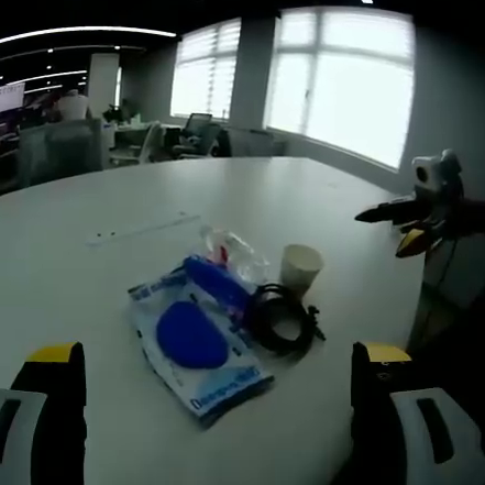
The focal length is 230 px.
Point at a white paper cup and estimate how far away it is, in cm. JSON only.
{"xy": [301, 262], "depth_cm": 37.1}
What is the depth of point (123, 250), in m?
0.430
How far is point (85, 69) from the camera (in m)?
3.630
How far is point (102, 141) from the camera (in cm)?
94.3
